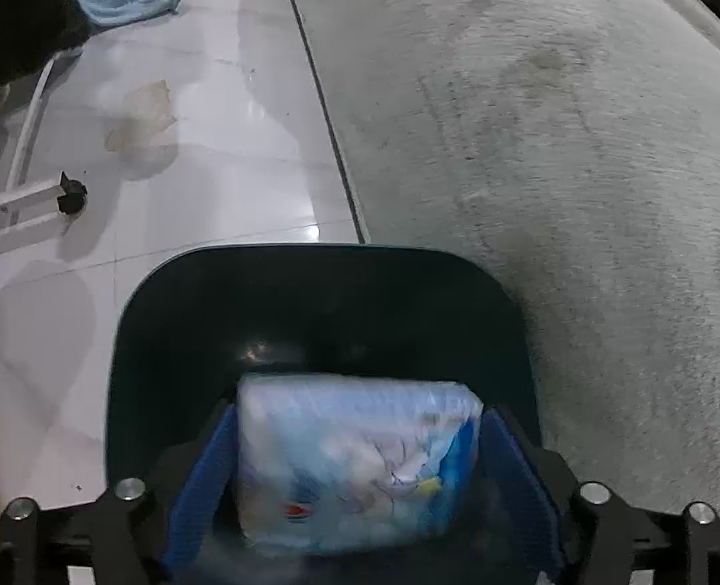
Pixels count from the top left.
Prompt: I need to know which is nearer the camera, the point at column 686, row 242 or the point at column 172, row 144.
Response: When the point at column 686, row 242 and the point at column 172, row 144 are compared by distance to the camera, the closer is the point at column 686, row 242.

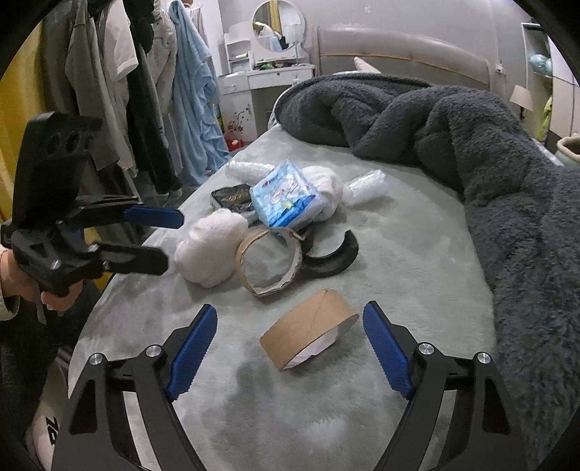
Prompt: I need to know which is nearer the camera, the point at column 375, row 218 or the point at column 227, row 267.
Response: When the point at column 375, row 218 and the point at column 227, row 267 are compared by distance to the camera, the closer is the point at column 227, row 267.

